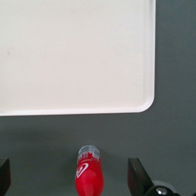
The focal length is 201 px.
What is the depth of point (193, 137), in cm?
45.1
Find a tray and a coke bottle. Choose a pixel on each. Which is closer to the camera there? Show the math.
Tray: pixel (64, 45), depth ≈ 42.7 cm
Coke bottle: pixel (89, 178), depth ≈ 34.2 cm
Depths: 34.2 < 42.7
Answer: coke bottle
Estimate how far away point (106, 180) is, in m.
0.473
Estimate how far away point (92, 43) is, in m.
0.425
